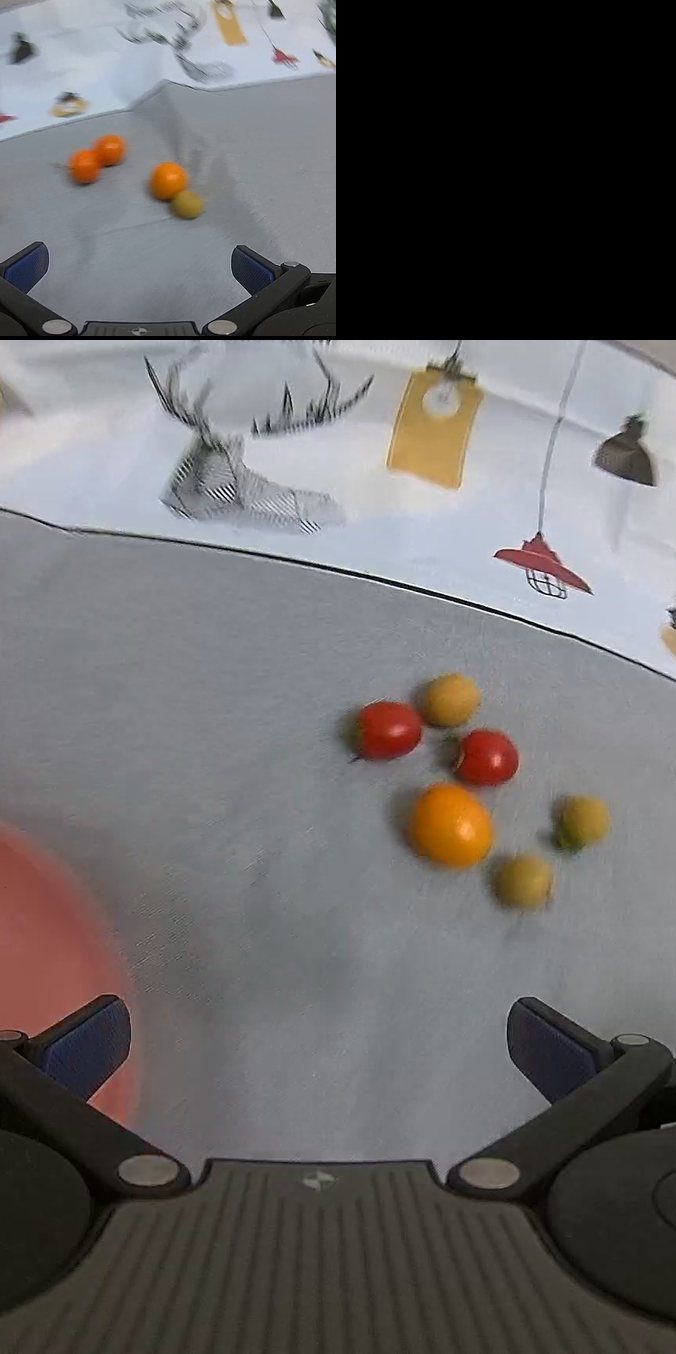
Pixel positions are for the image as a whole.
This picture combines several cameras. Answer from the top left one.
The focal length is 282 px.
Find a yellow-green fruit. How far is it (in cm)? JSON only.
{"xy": [187, 204], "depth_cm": 27.1}
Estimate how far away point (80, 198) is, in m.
0.304
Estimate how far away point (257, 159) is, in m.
0.325
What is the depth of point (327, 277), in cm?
7.7
